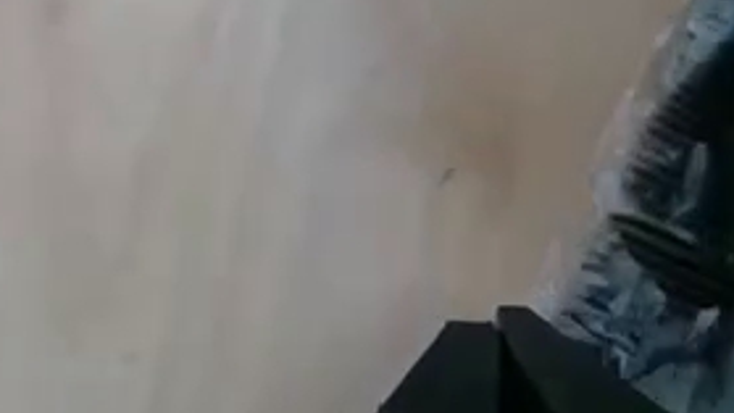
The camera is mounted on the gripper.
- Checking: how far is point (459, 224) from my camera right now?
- 4.6 inches
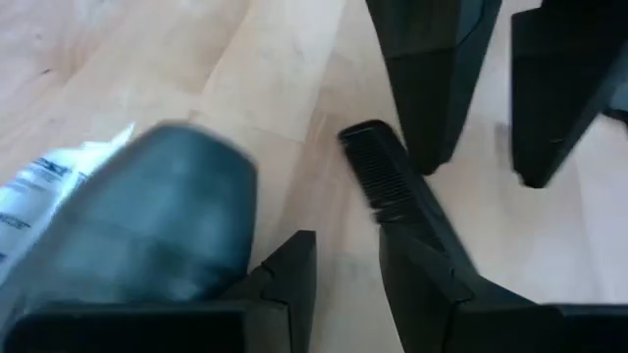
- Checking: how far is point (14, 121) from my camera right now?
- 4.3 inches
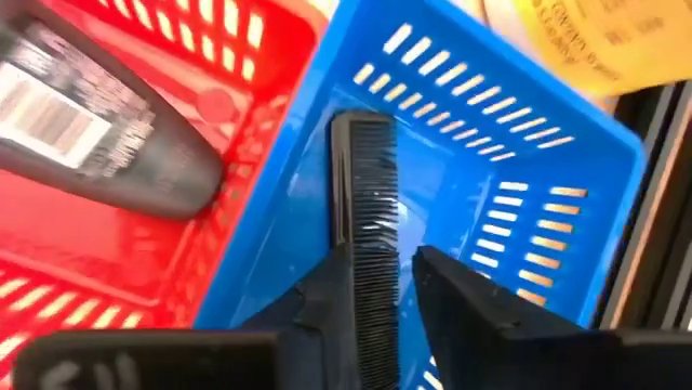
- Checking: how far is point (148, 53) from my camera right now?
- 4.8 inches
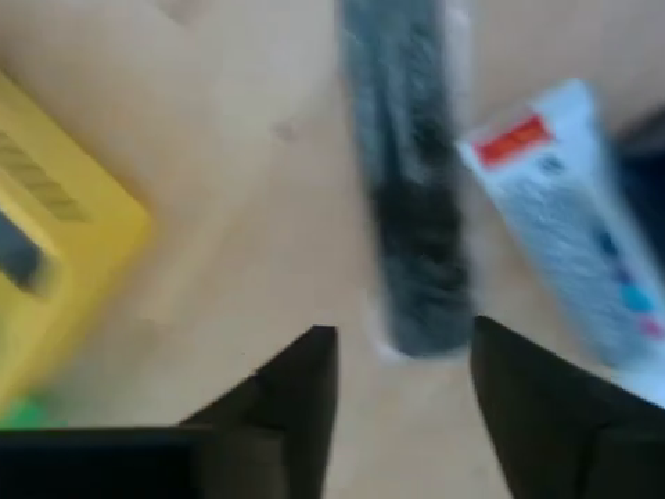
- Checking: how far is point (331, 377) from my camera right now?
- 3.5 inches
